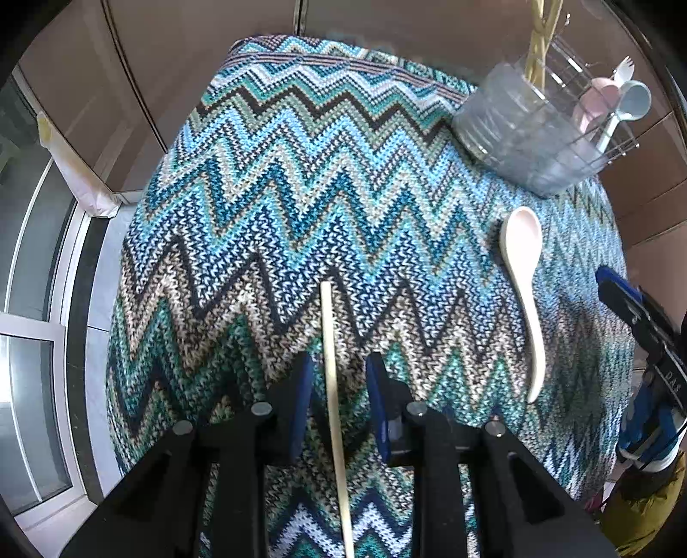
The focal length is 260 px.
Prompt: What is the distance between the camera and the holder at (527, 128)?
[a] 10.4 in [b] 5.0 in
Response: b

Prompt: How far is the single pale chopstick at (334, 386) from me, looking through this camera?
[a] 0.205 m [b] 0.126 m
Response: b

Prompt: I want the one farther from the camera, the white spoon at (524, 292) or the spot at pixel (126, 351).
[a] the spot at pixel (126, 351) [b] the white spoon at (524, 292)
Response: b

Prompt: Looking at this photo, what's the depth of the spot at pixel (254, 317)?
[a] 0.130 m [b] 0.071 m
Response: a

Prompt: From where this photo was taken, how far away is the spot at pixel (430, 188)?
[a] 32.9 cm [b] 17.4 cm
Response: b

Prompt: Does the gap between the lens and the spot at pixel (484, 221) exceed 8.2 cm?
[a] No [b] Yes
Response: b

